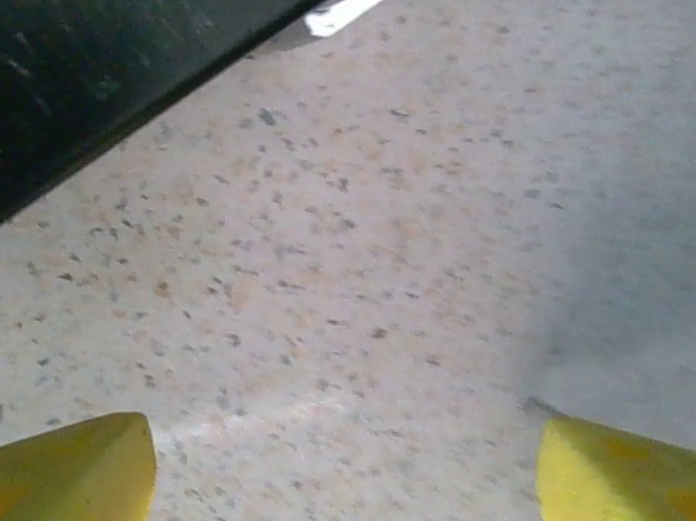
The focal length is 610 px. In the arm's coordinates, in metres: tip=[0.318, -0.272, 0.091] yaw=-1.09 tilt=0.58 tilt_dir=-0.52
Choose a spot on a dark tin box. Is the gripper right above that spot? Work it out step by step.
Dark tin box: pixel (38, 22)
Spot straight below the gripper: (203, 310)
Gap right in the picture ~ -0.038 m
Gap up in the picture ~ 0.059 m
Picture right, in the arm's axes = (cos(yaw), sin(yaw)) = (cos(-1.09), sin(-1.09)) = (0.462, -0.887)
Picture up, in the arm's axes = (-sin(yaw), cos(yaw)) = (0.887, 0.462)
Move = gap right * picture right + gap up * picture up = -0.038 * (0.462, -0.887) + 0.059 * (0.887, 0.462) = (0.035, 0.061) m
Target = tip + move = (0.318, -0.272) + (0.035, 0.061) = (0.353, -0.211) m
Distance to move = sqrt(0.035**2 + 0.061**2) = 0.070 m
Lined up (within 0.02 m)? 0.070 >= 0.02, so no
